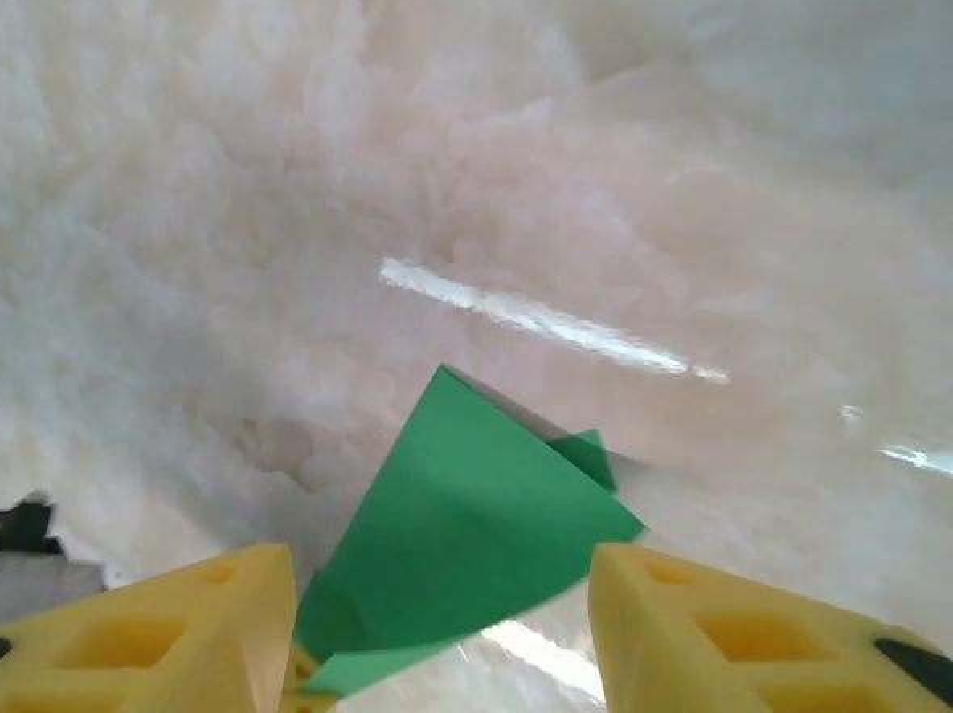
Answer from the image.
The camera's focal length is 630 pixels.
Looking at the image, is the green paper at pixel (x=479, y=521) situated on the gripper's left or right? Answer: Right
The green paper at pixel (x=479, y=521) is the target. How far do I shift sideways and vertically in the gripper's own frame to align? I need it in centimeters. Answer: 1 centimeter right; 8 centimeters down
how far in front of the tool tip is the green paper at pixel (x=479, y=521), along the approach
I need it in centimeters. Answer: About 10 centimeters
